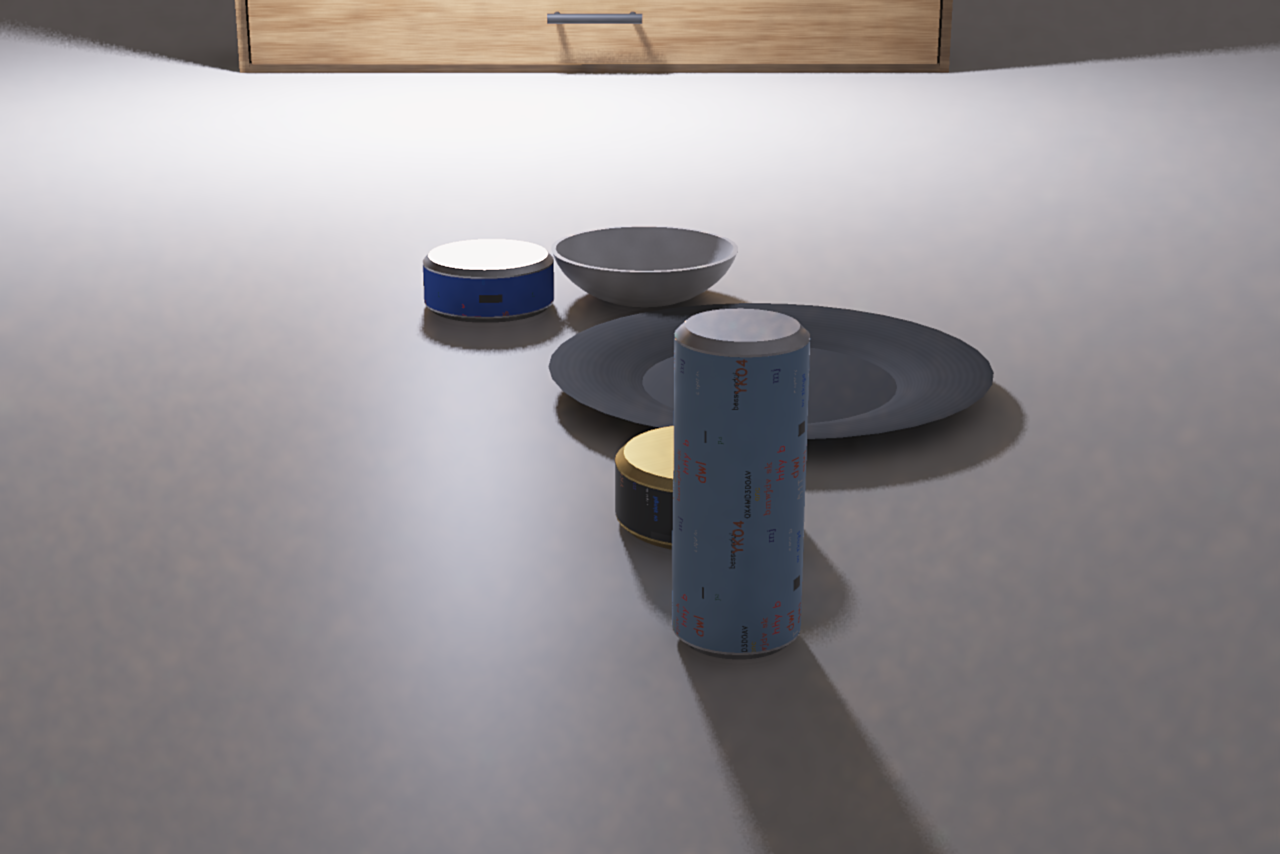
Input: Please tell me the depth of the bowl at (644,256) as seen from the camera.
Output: The camera is 133 cm from the bowl at (644,256).
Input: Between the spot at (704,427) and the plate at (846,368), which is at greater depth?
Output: the plate at (846,368)
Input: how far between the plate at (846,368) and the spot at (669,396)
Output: Looks like 12 cm.
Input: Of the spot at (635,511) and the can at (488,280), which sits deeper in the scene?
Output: The can at (488,280), it's more distant.
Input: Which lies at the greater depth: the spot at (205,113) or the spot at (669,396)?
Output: The spot at (205,113) is deeper.
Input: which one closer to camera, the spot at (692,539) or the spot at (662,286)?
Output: The spot at (692,539), I think.
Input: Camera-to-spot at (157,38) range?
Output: Somewhere near 238 cm.
